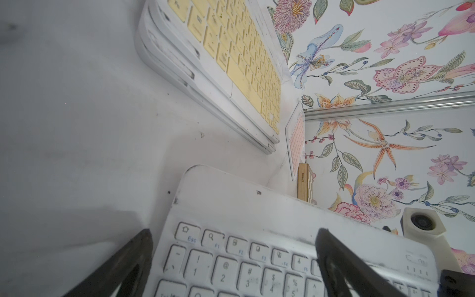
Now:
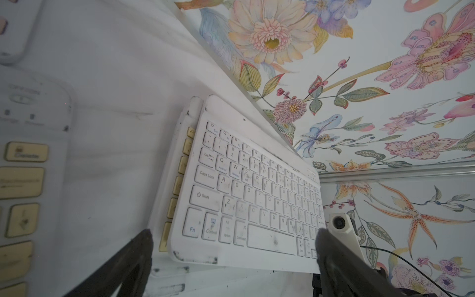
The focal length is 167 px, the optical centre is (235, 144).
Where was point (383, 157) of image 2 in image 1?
[369, 89]
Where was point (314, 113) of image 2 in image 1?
[316, 21]
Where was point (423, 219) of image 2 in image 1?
[390, 148]
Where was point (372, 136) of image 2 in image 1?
[366, 61]
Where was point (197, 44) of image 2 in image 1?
out of view
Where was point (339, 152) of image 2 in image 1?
[329, 83]
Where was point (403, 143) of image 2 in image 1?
[391, 70]
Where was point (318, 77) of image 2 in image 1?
out of view
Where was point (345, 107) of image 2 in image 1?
[349, 13]
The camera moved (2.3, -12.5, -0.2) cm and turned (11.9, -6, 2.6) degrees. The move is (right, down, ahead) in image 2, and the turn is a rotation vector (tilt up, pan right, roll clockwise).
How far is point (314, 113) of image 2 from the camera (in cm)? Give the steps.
Same point in image 1: (316, 21)
Lens distortion: small, but non-square pixels can throw off triangulation
Depth by eye ≈ 42.3 cm
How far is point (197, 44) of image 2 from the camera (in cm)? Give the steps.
Same point in image 1: out of view, so can't triangulate
Depth by eye ≈ 21.7 cm
